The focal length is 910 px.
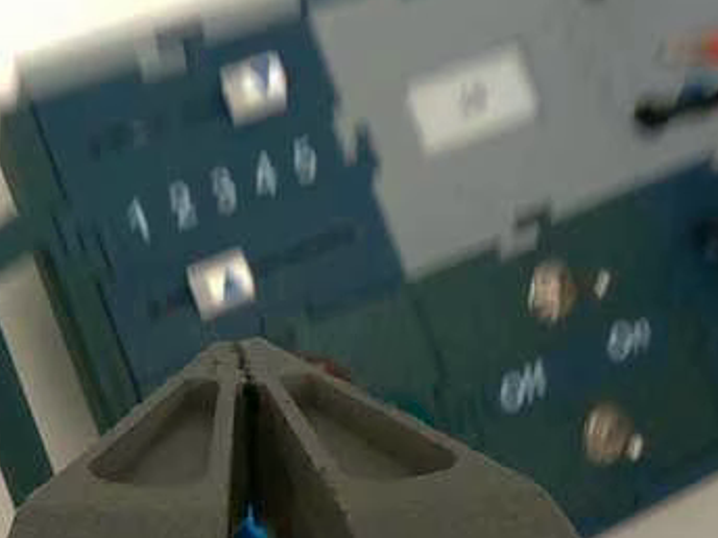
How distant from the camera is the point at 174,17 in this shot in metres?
0.383

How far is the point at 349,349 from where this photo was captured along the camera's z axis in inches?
12.29

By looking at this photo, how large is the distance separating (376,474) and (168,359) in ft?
0.672

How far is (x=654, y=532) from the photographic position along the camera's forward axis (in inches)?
18.20

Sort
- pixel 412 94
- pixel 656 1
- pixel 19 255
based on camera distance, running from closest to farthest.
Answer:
pixel 19 255 < pixel 412 94 < pixel 656 1

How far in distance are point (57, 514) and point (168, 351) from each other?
211 mm

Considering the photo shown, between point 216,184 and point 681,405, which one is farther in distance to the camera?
point 681,405

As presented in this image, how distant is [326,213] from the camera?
0.313 m

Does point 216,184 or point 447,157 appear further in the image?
point 447,157

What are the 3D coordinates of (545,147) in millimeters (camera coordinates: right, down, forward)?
(66, -45, 349)

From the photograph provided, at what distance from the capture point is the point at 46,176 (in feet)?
0.901

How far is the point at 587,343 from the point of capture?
34.9 cm

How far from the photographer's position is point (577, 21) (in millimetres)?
359

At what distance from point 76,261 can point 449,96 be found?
0.147m

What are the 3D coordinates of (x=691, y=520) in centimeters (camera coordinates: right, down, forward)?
(15.3, 11.8, 47.1)

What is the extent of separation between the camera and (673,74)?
373mm

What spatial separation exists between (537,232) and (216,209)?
0.393 ft

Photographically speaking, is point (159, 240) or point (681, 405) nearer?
point (159, 240)

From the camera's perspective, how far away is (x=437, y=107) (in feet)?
1.094

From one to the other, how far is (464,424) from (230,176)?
0.386ft

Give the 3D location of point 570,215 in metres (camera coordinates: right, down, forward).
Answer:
(0.075, -0.020, 0.351)

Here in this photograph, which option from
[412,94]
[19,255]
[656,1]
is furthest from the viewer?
[656,1]

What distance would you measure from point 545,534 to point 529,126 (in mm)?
280
